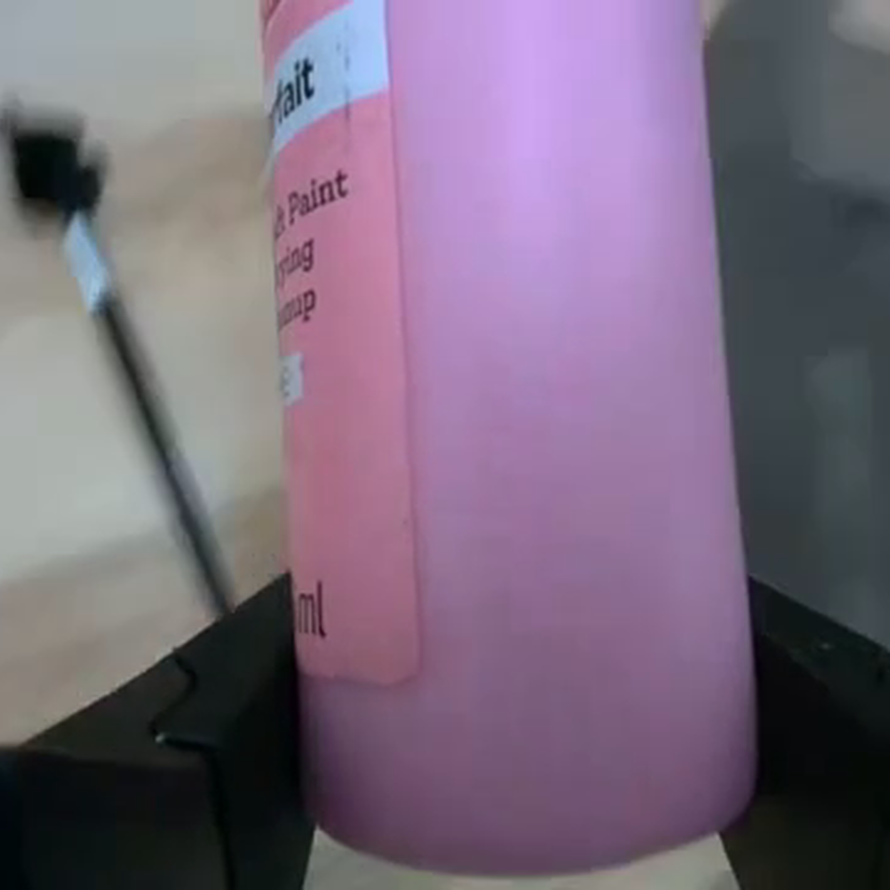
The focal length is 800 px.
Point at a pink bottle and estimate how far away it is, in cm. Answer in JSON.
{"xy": [522, 634], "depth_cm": 6.8}
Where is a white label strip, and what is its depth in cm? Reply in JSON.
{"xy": [330, 70], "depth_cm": 7.4}
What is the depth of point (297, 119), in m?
0.078
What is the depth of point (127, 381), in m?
0.188
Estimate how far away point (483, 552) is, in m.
0.068
